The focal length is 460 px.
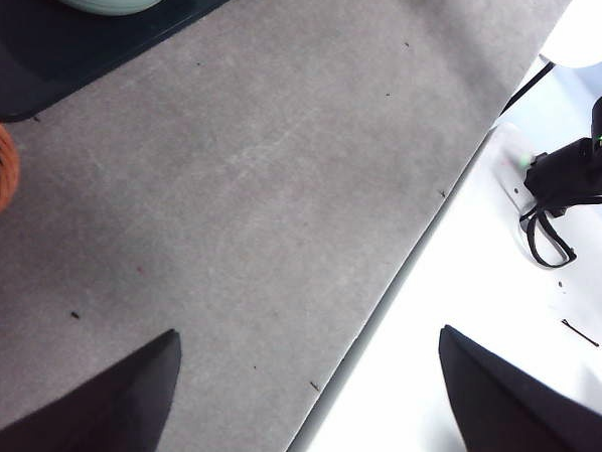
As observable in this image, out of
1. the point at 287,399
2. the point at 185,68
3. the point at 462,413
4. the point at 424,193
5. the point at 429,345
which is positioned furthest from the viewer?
the point at 424,193

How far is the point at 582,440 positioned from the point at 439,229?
35.2 cm

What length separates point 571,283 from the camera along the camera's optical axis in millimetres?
473

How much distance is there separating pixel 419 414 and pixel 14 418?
26.3cm

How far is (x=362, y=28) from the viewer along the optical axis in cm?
44.2

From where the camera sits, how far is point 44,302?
0.846 ft

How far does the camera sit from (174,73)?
33.5 centimetres

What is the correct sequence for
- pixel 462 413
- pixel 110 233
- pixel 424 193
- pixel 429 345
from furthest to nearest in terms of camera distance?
1. pixel 424 193
2. pixel 429 345
3. pixel 110 233
4. pixel 462 413

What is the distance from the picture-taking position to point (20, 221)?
0.866 feet

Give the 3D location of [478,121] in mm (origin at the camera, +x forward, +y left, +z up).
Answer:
(483, -188, 111)

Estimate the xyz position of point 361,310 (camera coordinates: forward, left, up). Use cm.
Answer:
(35.0, -4.7, -6.5)

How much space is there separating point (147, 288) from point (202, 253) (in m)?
0.04

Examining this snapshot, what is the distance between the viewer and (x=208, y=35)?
358 mm

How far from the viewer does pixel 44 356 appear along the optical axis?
0.25 meters

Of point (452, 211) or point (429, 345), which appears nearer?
point (429, 345)

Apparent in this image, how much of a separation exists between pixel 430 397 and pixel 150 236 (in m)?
0.24

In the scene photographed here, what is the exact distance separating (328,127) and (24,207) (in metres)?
0.23

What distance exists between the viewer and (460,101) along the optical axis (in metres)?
0.48

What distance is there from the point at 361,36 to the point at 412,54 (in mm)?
61

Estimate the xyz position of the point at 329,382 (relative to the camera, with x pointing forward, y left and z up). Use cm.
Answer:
(32.3, -2.0, -11.1)

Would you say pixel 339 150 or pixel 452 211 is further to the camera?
pixel 452 211

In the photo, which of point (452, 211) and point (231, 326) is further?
point (452, 211)

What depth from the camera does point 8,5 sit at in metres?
0.29
